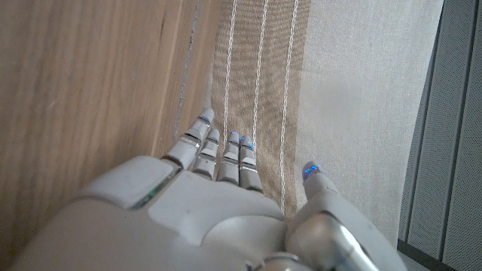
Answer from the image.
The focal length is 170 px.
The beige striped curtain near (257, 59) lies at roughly 23 in from the camera.
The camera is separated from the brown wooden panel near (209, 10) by 17 in.
